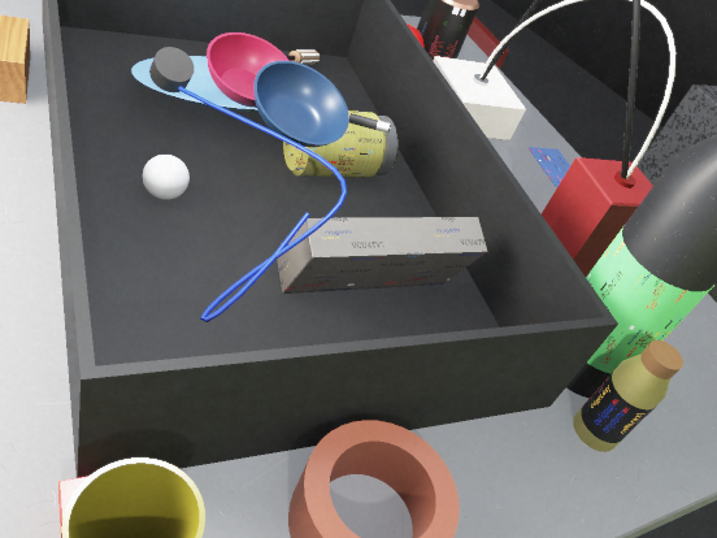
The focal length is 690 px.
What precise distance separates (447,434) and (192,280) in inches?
10.14

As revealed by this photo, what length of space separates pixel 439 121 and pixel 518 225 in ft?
0.60

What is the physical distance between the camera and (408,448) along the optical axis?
19.63 inches

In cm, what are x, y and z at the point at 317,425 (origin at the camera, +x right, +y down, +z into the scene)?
(-3.0, 11.5, 51.1)

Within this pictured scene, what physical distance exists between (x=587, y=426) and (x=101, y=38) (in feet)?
2.30

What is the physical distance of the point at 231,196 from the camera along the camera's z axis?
0.70m

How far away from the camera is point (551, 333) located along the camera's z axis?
52.6 centimetres

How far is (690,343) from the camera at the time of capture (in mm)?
759

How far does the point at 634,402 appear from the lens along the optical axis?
1.849ft

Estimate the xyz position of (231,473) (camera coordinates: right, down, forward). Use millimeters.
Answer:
(-90, 147, 500)

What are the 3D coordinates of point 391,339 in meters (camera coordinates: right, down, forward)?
(0.023, 0.048, 0.469)

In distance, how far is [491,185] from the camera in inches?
27.03

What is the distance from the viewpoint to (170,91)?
0.72m

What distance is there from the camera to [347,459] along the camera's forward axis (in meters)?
0.50

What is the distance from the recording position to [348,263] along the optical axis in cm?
58.9
